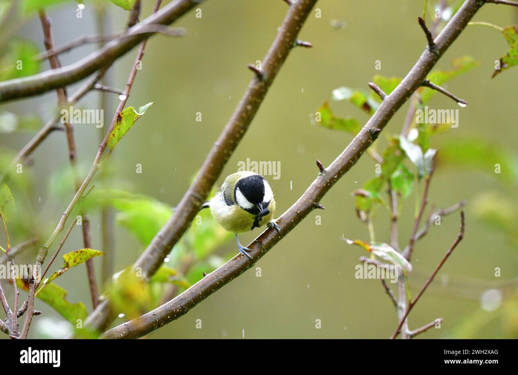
I'm about to grab the green leaf at pixel column 132, row 211. How wide is it?
Answer: Around 3.3 cm, I'd say.
What is the longest dimension of the yellowing leaf at pixel column 59, row 301?
Answer: around 5.9 cm
What is the true 3D distance from the perched bird at pixel column 243, row 205 to the thin twig at pixel column 70, row 154?
Answer: I get 17.6 cm.
